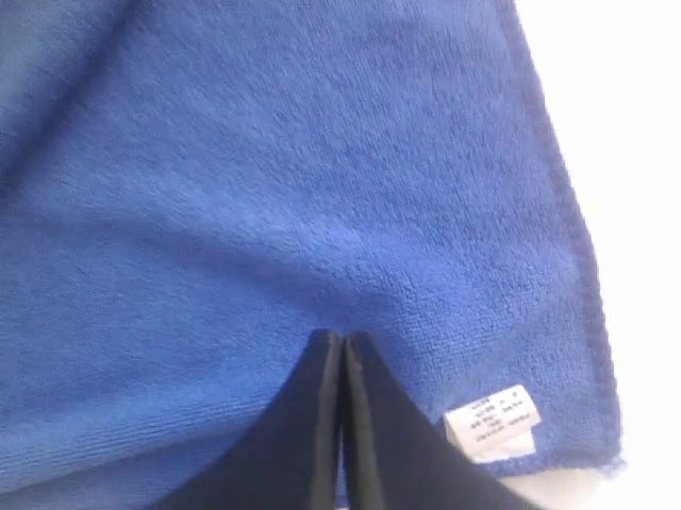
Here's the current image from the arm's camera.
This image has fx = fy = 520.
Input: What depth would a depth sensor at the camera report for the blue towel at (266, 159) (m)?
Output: 0.160 m
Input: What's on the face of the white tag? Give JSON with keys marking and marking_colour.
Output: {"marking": "small printed text", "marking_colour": "dark"}
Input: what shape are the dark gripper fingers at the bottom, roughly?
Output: tapered, narrowing towards the tip
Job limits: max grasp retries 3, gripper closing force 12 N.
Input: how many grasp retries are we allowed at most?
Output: At most 3 grasp retries are allowed.
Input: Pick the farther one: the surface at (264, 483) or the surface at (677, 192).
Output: The surface at (677, 192)
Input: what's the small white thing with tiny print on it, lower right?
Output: a fabric care label
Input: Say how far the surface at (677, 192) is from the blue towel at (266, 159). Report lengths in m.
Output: 0.128 m
